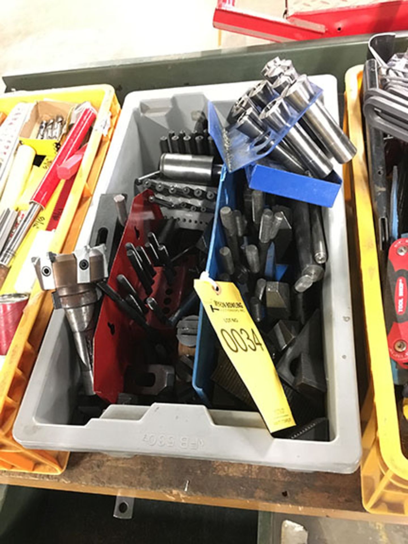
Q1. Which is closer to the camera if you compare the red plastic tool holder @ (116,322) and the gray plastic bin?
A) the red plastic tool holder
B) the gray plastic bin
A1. B

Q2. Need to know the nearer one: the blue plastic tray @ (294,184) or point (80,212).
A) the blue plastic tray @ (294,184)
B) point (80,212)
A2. A

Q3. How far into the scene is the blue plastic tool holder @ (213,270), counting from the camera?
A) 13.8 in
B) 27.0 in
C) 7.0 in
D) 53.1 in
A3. B

